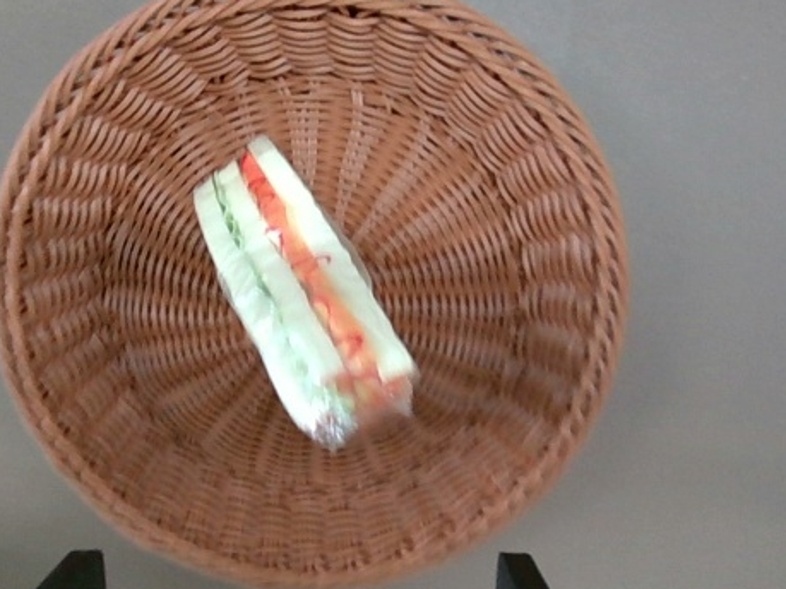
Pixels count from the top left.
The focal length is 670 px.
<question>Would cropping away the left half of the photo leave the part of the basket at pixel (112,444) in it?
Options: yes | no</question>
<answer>no</answer>
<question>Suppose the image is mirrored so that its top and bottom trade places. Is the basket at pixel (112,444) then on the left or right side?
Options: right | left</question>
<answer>left</answer>
